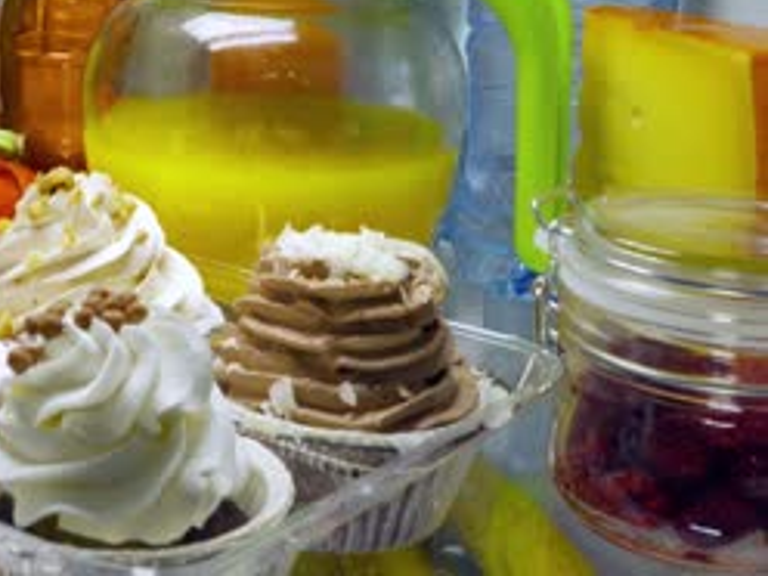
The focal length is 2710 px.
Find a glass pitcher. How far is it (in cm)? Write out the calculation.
Location: (308, 60)
Opposite edges: (85, 78), (568, 54)
Apparent span = sqrt((568 - 85)^2 + (78 - 54)^2) = 484 px
Physical span: about 18.0 cm
Distance = focal length * physical span / apparent span = 2710 * 18.0 / 484 = 100.8 cm
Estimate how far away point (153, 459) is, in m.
0.81
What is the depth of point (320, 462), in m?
0.87
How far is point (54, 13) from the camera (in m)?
1.17
